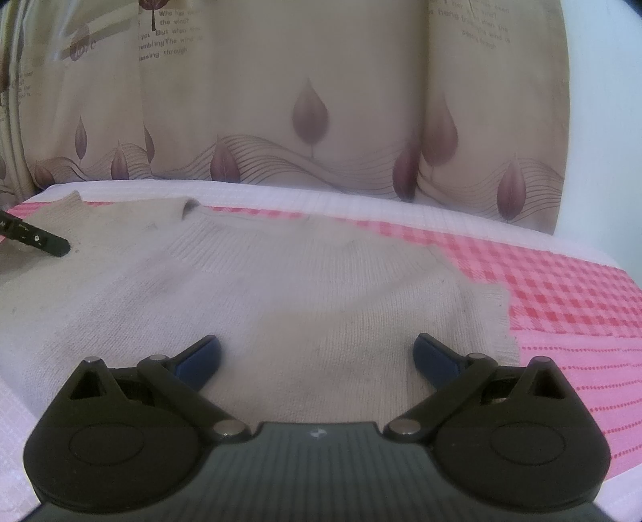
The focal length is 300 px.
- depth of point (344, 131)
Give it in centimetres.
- Roughly 37.6 centimetres from the viewpoint.
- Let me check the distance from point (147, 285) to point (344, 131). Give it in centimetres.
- ~31.8 centimetres
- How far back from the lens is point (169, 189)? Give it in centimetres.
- 41.1 centimetres from the camera.
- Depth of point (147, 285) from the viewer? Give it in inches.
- Depth: 6.7 inches.
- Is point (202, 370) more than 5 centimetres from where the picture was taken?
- Yes
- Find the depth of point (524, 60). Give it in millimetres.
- 241 millimetres, roughly.
